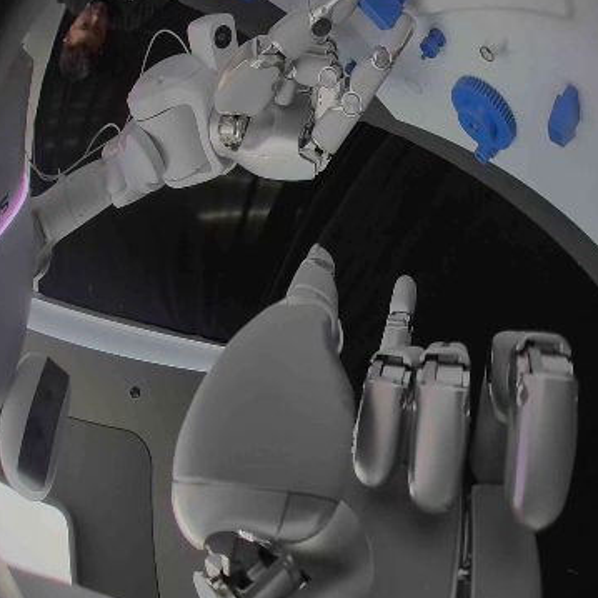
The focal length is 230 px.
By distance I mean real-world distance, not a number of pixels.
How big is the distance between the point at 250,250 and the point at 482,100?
4.018 ft

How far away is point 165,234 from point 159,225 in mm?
52

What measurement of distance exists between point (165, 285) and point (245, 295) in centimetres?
51.4

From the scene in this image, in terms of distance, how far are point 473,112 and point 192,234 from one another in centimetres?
126.2

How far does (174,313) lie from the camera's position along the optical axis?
144.1 cm

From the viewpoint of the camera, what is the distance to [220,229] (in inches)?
45.89

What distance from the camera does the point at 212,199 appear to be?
3.522ft

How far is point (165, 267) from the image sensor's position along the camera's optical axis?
48.71 inches

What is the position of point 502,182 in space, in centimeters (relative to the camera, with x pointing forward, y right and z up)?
(19.8, 25.0, 12.9)

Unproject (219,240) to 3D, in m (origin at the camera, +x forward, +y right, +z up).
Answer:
(1.202, -0.439, 0.257)

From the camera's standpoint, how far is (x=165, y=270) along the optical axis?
1.247m

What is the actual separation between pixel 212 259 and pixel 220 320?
0.402m

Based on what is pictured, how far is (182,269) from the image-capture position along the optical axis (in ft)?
4.131

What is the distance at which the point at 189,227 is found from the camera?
3.706ft

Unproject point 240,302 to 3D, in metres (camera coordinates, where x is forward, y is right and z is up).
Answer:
(1.458, -0.379, -0.012)

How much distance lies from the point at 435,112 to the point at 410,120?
9.6 centimetres

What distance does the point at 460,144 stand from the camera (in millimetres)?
216

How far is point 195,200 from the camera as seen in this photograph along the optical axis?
106.3cm
